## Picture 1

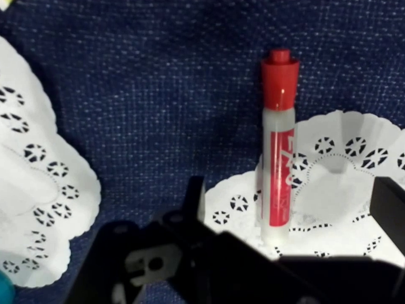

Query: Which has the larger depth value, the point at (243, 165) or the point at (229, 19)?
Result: point at (243, 165)
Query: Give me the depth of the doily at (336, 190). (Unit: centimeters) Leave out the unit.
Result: 18.0
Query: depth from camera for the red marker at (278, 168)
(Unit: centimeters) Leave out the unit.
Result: 15.9
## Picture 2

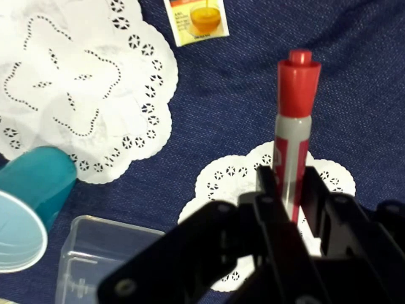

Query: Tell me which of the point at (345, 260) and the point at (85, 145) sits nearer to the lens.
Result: point at (345, 260)
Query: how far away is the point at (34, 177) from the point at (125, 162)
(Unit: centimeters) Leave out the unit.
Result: 9.5
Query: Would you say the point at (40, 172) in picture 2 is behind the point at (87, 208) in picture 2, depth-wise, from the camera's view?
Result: no
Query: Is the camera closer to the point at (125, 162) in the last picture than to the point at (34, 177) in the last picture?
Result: no
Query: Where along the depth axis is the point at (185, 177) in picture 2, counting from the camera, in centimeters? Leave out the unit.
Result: 38.3
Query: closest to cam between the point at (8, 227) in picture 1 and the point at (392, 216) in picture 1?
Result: point at (392, 216) in picture 1
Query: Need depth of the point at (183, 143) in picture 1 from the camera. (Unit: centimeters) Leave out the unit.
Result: 17.0
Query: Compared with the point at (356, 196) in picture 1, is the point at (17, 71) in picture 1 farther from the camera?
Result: no
